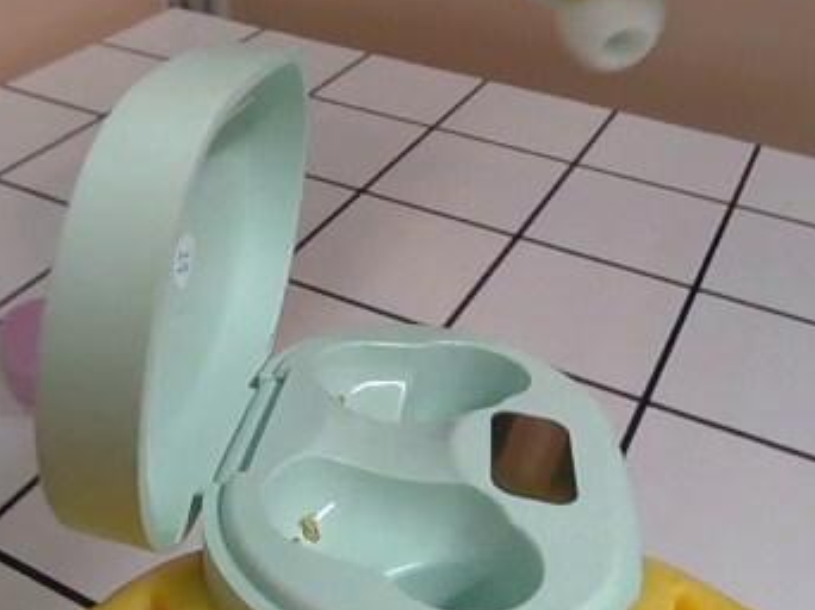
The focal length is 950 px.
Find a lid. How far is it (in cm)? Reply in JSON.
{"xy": [177, 239], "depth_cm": 6.5}
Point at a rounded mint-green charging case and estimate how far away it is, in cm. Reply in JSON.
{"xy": [406, 492], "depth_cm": 8.9}
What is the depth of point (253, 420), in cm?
9.7
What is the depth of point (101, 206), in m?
0.065
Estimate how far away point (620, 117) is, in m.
0.664
